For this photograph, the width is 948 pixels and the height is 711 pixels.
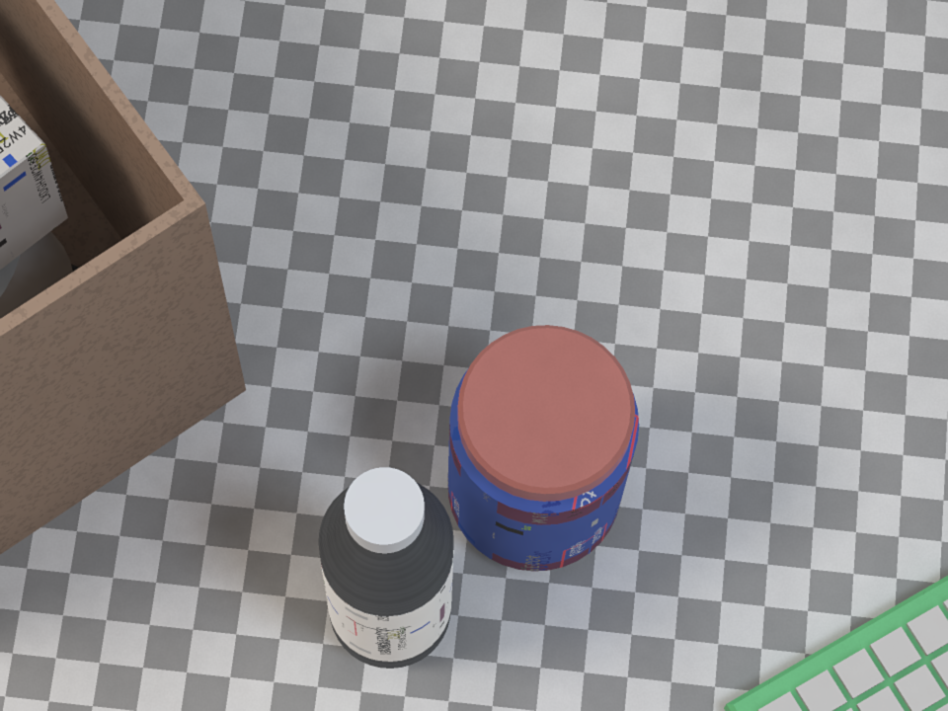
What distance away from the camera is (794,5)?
1189 mm

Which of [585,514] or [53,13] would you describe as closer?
[53,13]

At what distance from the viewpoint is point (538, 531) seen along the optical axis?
102.7 cm

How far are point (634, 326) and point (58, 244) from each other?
26.3 cm

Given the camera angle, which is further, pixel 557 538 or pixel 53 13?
pixel 557 538

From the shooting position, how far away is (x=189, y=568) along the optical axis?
109.4 centimetres

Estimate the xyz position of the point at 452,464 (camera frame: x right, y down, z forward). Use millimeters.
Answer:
(-9, 45, 1033)

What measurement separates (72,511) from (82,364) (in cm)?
15.0

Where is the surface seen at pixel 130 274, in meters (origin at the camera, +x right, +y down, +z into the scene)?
(-0.127, -0.030, 0.924)

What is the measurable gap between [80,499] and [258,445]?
0.08 meters

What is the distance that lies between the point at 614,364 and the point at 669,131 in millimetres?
202

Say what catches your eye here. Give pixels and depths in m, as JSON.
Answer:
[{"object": "jar", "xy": [540, 447], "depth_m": 0.988}]

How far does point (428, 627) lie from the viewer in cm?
103.1

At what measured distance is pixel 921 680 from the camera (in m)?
1.07

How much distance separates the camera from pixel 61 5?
46.53 inches

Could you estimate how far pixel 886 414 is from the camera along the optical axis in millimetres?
1123

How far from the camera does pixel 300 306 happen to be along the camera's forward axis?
113.5 cm

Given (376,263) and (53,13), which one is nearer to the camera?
(53,13)
